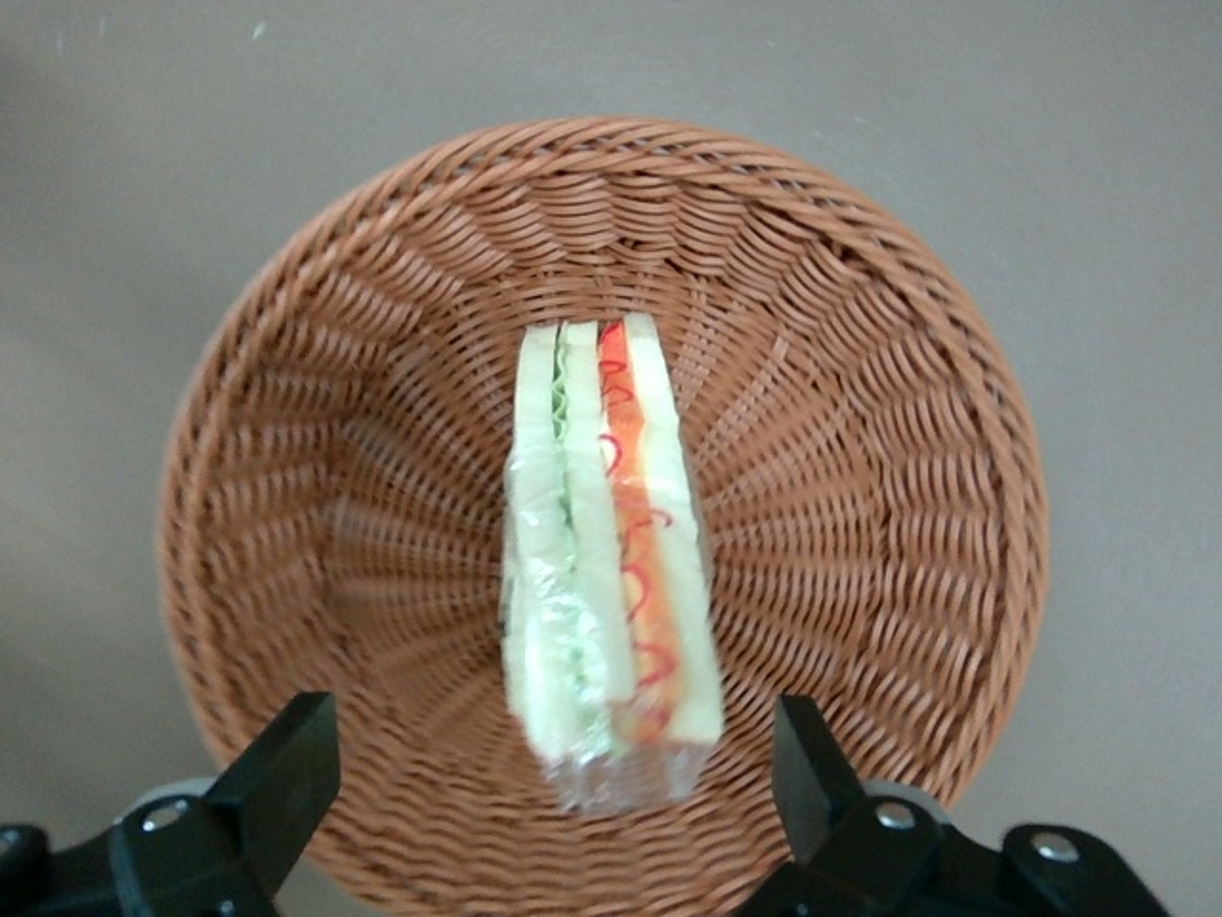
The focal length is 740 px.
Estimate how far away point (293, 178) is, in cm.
27.6
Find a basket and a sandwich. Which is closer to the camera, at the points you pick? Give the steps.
Basket: pixel (915, 384), depth: about 25.2 cm
Sandwich: pixel (602, 575), depth: about 19.4 cm
Depths: 19.4 < 25.2
Closer: sandwich
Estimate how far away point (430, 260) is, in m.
0.249
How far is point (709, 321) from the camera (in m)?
0.274
